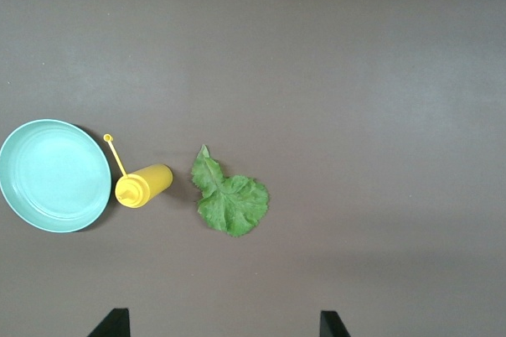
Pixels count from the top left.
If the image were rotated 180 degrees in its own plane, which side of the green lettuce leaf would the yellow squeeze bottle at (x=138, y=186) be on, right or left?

right

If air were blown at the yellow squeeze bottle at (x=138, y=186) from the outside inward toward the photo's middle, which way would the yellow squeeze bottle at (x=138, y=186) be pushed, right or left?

right

